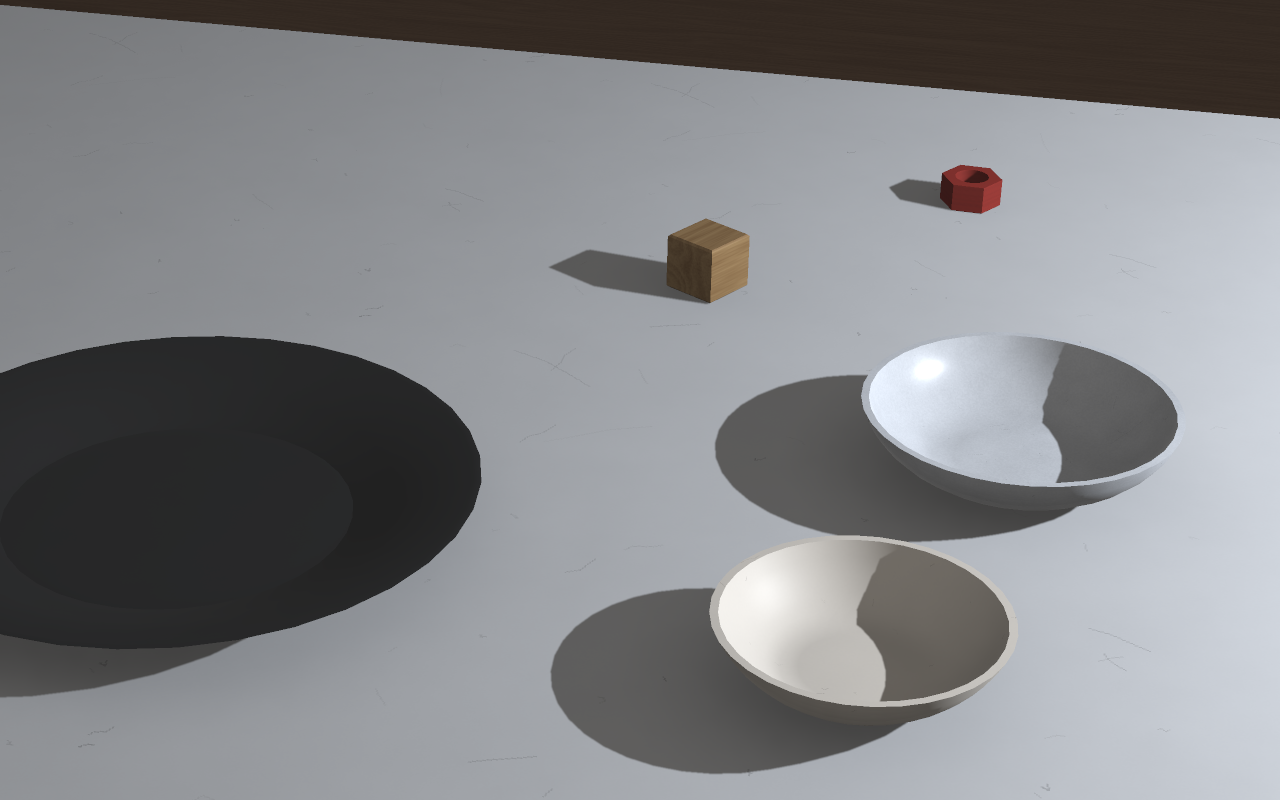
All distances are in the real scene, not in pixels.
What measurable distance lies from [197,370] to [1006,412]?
331 millimetres

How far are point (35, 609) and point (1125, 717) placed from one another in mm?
377

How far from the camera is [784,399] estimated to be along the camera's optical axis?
1027 mm

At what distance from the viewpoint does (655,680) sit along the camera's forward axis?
84.7cm

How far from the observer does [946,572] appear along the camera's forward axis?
0.871 metres

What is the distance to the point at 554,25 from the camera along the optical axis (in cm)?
400.2

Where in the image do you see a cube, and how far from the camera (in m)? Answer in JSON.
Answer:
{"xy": [707, 260], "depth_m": 1.095}

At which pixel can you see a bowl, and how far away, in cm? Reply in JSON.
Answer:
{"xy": [863, 628], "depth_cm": 87.1}

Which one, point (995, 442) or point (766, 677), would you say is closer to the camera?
point (766, 677)

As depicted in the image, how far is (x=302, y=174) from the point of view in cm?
122.1

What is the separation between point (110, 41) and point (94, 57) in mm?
26

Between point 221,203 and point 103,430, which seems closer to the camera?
point 103,430

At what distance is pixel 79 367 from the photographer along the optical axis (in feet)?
3.282

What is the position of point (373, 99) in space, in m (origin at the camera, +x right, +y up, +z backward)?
(-0.142, 0.160, -1.310)

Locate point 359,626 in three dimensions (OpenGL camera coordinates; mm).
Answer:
(-99, -80, -872)

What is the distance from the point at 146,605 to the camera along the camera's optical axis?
874 millimetres

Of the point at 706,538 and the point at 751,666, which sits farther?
the point at 706,538

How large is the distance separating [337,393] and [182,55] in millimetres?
433

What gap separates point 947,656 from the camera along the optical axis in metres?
0.854
